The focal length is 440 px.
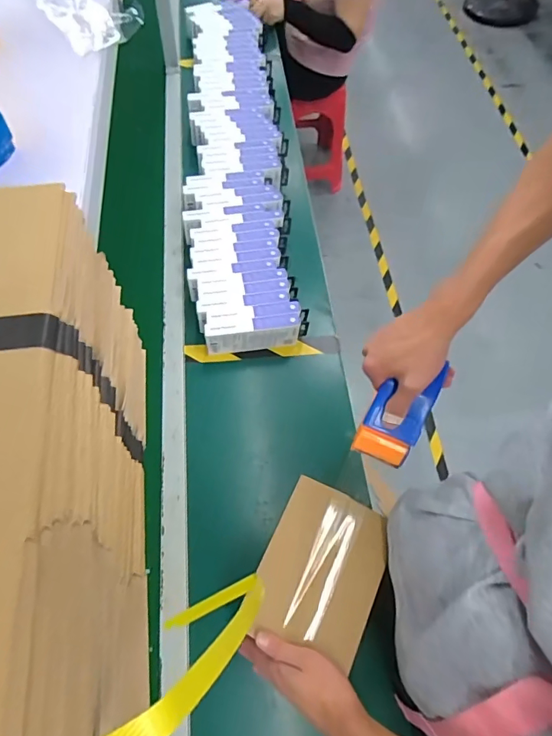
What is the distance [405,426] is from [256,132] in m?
0.875

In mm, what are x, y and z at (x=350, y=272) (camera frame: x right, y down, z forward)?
(332, -445, 2128)

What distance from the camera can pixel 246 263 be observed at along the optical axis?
0.884 metres

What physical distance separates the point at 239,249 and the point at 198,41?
819 mm

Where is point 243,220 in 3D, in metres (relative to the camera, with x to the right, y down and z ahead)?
(-0.076, -0.311, 0.939)

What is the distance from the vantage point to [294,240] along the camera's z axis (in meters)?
1.022

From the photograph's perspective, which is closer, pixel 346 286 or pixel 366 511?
pixel 366 511

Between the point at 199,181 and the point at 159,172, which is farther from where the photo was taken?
the point at 159,172

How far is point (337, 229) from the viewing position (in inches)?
86.34

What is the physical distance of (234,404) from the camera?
812mm

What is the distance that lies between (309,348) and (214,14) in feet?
3.828

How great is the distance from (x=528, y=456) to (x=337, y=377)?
478mm

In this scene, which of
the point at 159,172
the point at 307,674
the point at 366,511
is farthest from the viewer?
the point at 159,172

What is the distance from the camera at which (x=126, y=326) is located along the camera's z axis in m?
0.261

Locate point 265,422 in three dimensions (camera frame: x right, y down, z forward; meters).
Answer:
(-0.025, 0.101, 0.801)

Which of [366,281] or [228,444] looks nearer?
[228,444]

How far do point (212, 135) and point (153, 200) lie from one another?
1.674ft

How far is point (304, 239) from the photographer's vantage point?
1032mm

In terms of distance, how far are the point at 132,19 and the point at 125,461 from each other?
1.998 feet

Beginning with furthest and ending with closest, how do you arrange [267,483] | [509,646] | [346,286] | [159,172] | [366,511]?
[346,286] > [159,172] > [267,483] > [366,511] > [509,646]

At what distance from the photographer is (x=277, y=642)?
49.3 centimetres

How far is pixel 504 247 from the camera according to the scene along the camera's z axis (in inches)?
16.85

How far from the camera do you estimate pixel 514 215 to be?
0.416 metres
